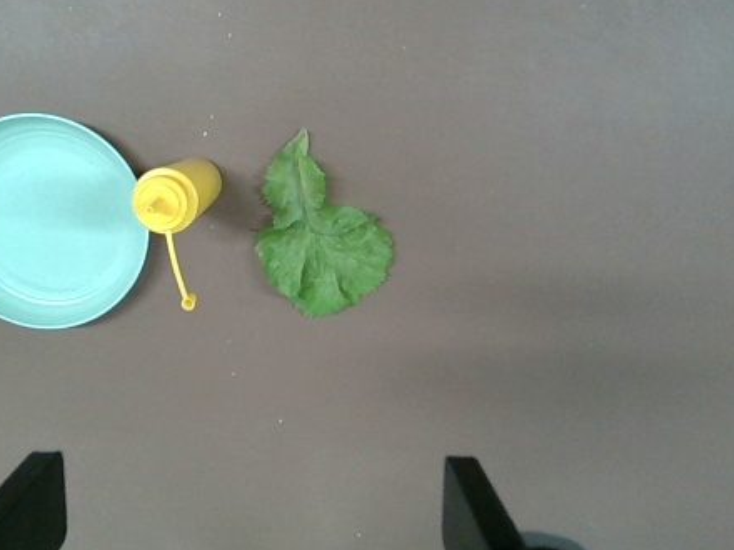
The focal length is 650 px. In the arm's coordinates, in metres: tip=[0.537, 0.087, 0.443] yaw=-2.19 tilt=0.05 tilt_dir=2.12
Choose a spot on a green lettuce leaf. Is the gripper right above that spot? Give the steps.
Green lettuce leaf: pixel (326, 254)
Where the gripper would land: (296, 222)
Offset right in the image ≈ 0.027 m
Offset up in the image ≈ -0.030 m
Image right, in the arm's axes = (cos(yaw), sin(yaw)) = (cos(-2.19), sin(-2.19)) = (-0.580, -0.814)
Image up, in the arm's axes = (-sin(yaw), cos(yaw)) = (0.814, -0.580)
Move = offset right × image right + offset up × image up = 0.027 × (-0.580, -0.814) + (-0.030) × (0.814, -0.580) = (-0.040, -0.005) m
Goal = tip + move = (0.537, 0.087) + (-0.040, -0.005) = (0.497, 0.082) m
Distance to move = √((-0.040)² + (-0.005)²) = 0.040 m
Lined up (within 0.02 m)? 0.040 ≥ 0.02, so no
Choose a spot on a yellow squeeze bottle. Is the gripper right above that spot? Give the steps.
Yellow squeeze bottle: pixel (174, 192)
Where the gripper would land: (296, 222)
Offset right in the image ≈ -0.081 m
Offset up in the image ≈ 0.043 m
Image right, in the arm's axes = (cos(yaw), sin(yaw)) = (cos(-2.19), sin(-2.19)) = (-0.580, -0.814)
Image up, in the arm's axes = (-sin(yaw), cos(yaw)) = (0.814, -0.580)
Move = offset right × image right + offset up × image up = -0.081 × (-0.580, -0.814) + 0.043 × (0.814, -0.580) = (0.082, 0.041) m
Goal = tip + move = (0.537, 0.087) + (0.082, 0.041) = (0.619, 0.128) m
Distance to move = √(0.082² + 0.041²) = 0.092 m
Lined up (within 0.02 m)? 0.092 ≥ 0.02, so no
